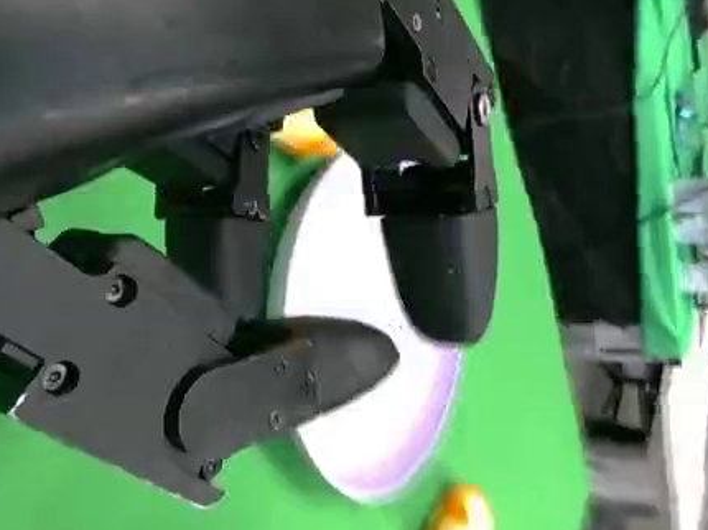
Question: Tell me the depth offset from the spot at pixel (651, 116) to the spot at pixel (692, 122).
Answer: Roughly 7.2 inches farther from the camera.

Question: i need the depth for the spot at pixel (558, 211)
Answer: Estimated at 38.8 inches.

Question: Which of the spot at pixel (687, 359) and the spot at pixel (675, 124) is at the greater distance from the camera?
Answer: The spot at pixel (687, 359) lies farther out.

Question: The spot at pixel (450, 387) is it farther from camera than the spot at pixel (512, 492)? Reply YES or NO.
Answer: NO

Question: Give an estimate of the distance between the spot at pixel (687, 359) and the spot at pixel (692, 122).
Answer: Best guess: 16.1 inches.

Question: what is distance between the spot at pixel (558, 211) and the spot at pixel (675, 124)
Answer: It's about 8.5 inches.

